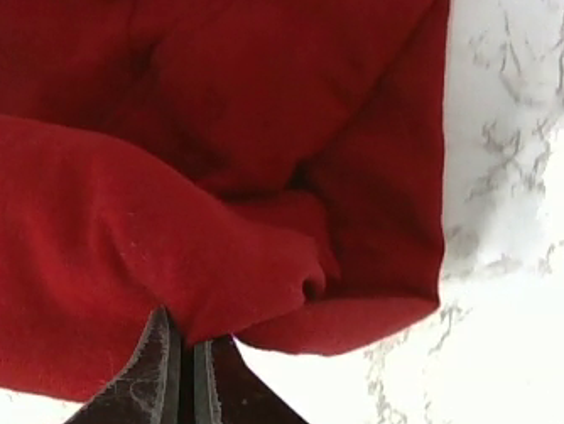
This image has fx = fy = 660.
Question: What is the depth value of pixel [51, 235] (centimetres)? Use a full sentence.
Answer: The distance from the camera to pixel [51, 235] is 15.2cm.

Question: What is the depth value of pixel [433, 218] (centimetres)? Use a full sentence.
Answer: The distance from the camera to pixel [433, 218] is 25.4cm.

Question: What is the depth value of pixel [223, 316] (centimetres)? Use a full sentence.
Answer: The distance from the camera to pixel [223, 316] is 12.9cm.

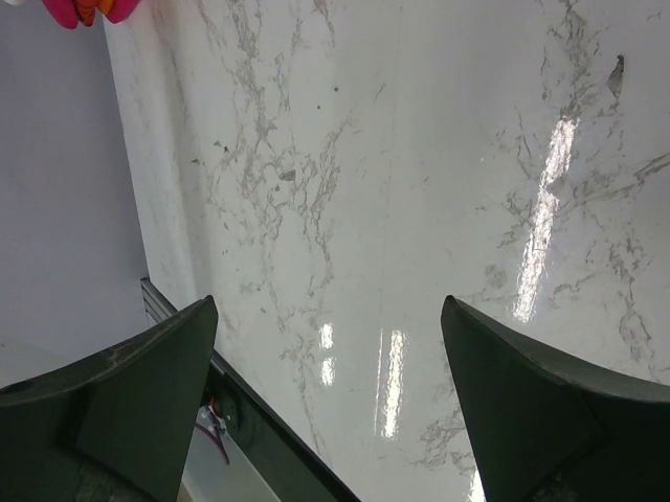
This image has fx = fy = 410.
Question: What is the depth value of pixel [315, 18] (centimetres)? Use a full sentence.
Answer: The distance from the camera to pixel [315, 18] is 27.5cm.

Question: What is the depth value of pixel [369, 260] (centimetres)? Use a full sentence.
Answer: The distance from the camera to pixel [369, 260] is 29.7cm.

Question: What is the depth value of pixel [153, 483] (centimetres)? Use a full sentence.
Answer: The distance from the camera to pixel [153, 483] is 9.7cm.

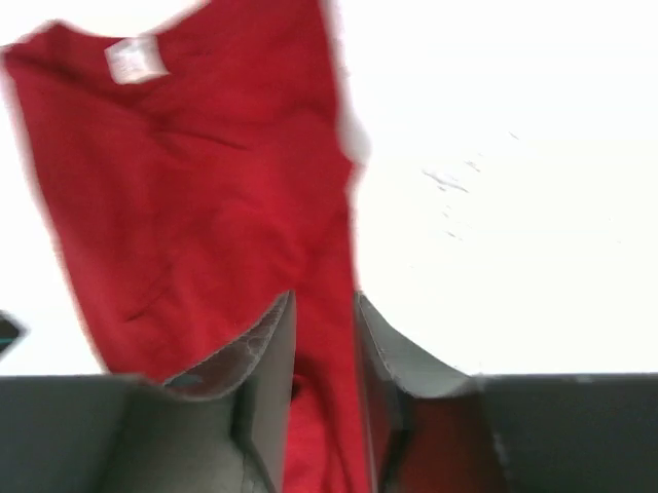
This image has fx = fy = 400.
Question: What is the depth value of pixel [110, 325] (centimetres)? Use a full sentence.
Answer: The distance from the camera to pixel [110, 325] is 28.2cm.

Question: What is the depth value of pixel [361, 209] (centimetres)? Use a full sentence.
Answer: The distance from the camera to pixel [361, 209] is 21.6cm.

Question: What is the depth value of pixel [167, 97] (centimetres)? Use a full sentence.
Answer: The distance from the camera to pixel [167, 97] is 23.4cm.

